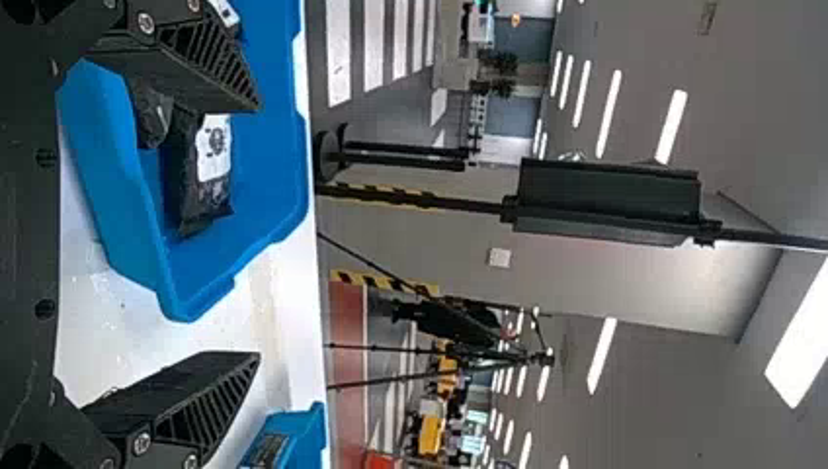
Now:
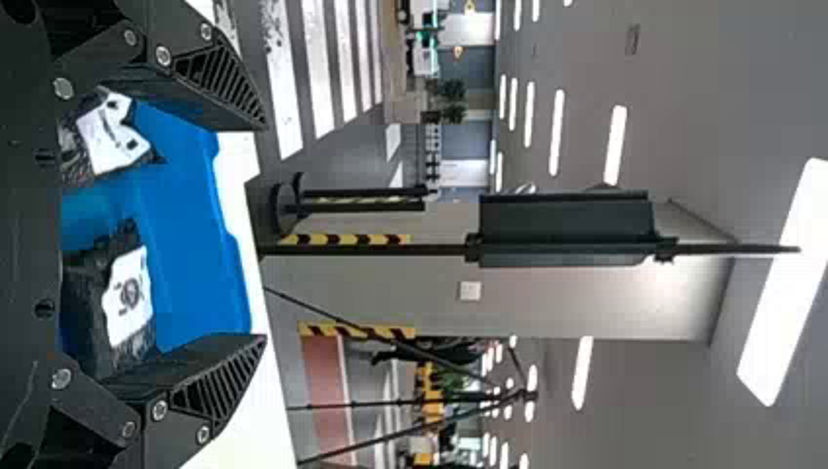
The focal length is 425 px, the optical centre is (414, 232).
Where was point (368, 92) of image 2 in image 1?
[419, 53]
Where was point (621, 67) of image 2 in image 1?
[689, 48]
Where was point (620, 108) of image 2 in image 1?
[680, 93]
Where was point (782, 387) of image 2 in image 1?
[810, 390]
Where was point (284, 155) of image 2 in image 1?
[332, 103]
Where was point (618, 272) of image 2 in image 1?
[654, 254]
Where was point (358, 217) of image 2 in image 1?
[397, 172]
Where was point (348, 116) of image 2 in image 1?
[397, 74]
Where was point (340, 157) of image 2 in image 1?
[385, 114]
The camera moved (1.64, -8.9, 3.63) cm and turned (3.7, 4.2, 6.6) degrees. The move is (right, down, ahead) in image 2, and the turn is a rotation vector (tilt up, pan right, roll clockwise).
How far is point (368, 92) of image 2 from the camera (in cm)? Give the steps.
Match in image 1: (419, 53)
Lens distortion: small
With the camera's turn undone = (419, 53) rotated by (-3.7, -4.2, -6.6) degrees = (369, 86)
Parallax in y = 86 − 92 = -6 px, too small to triangulate
Depth by eye ≈ 510.7 cm
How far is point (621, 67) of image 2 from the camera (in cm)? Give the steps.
Match in image 1: (689, 48)
Lens distortion: small
With the camera's turn undone = (689, 48) rotated by (-3.7, -4.2, -6.6) degrees = (621, 60)
Parallax in y = 60 − 67 = -7 px, too small to triangulate
Depth by eye ≈ 402.7 cm
